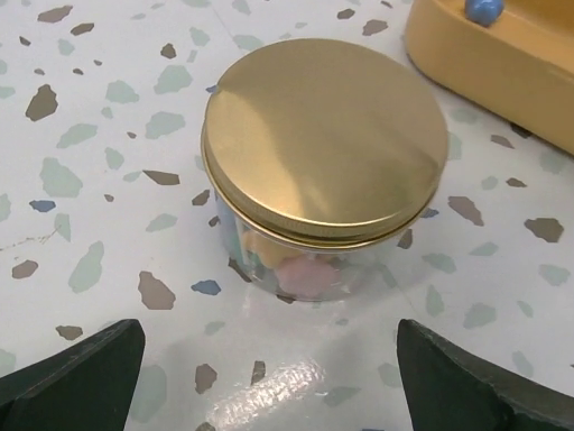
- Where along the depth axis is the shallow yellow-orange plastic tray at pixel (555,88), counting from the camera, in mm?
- 212 mm.
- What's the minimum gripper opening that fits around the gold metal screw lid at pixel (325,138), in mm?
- Just about 78 mm.
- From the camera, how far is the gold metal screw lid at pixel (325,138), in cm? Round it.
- 14 cm, roughly.
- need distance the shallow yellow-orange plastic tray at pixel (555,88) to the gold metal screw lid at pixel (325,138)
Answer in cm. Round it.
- Close to 15 cm.
